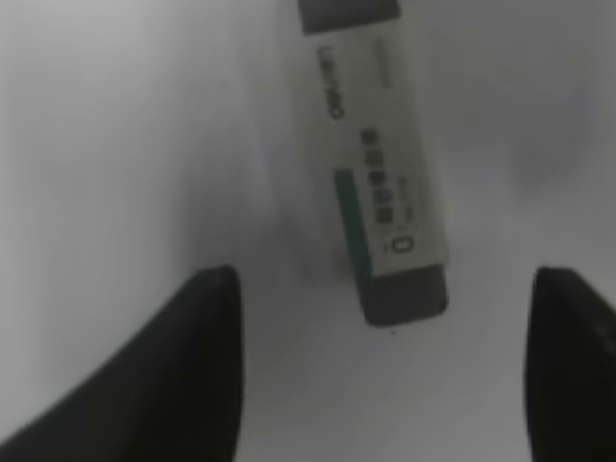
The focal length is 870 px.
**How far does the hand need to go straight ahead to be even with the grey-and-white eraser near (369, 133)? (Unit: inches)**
around 1.1 inches

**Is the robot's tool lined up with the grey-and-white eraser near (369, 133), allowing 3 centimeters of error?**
yes

